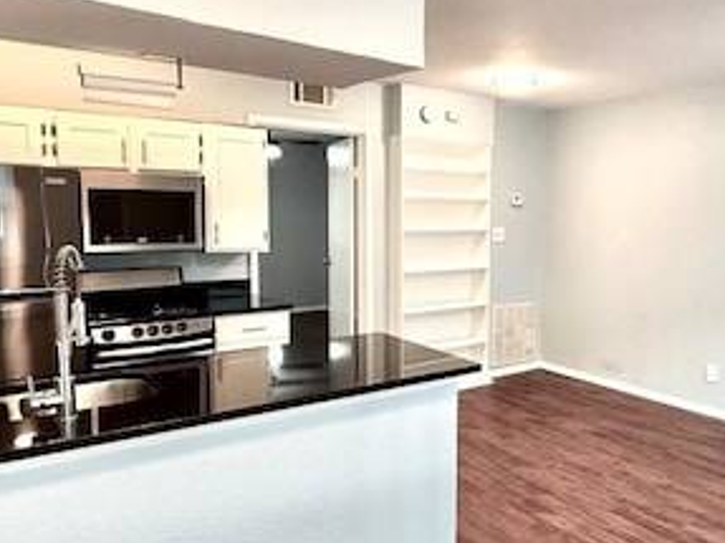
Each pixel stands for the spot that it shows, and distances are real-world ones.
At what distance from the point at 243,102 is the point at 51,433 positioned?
301 cm

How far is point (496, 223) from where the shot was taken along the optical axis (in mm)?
5743

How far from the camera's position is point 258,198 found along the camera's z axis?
14.4 ft

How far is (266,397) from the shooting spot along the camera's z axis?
7.20ft

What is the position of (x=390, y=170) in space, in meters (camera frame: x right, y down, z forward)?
(0.26, -0.78, 5.15)

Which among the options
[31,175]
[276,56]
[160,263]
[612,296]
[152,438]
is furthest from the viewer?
[612,296]

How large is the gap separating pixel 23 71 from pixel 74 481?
2.82 m

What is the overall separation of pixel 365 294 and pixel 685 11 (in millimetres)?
3044

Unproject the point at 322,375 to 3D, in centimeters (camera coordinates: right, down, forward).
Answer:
(-12, 38, 246)

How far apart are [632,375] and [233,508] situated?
13.2 ft

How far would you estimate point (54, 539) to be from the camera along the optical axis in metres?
1.98

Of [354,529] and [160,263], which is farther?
[160,263]

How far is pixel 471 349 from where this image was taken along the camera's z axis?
5.65 metres

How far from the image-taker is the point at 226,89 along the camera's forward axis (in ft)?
14.7

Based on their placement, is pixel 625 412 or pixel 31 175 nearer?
pixel 31 175

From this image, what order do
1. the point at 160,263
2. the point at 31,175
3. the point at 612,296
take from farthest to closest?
the point at 612,296
the point at 160,263
the point at 31,175

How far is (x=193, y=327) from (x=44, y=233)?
2.99 feet

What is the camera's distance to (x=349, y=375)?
2.45 meters

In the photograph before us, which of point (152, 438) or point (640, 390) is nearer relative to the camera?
point (152, 438)

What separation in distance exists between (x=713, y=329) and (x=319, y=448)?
138 inches

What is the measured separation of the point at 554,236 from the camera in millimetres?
5937

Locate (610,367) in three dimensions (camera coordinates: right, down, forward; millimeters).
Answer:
(2175, 839, 5429)

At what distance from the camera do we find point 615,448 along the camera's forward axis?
4.07 meters
